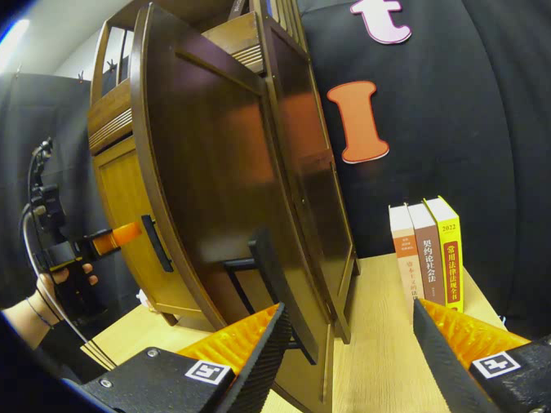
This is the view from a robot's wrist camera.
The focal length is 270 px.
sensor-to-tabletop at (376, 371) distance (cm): 38
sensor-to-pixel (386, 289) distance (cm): 66
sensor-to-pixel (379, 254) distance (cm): 94
